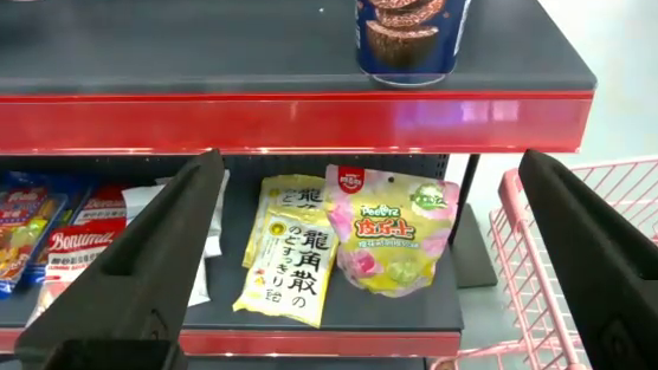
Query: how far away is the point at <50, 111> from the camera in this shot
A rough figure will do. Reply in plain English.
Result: 255 millimetres, roughly.
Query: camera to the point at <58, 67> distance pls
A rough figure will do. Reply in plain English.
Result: Approximately 270 millimetres.
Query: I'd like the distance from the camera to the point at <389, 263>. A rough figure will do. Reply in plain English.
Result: I'd say 541 millimetres.
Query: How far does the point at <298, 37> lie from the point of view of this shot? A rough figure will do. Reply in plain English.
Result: The camera is 284 millimetres from the point at <298, 37>.
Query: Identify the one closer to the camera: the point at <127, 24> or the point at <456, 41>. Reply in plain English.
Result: Closer: the point at <456, 41>
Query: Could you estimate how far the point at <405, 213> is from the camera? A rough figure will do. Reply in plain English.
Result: The depth is 490 millimetres.
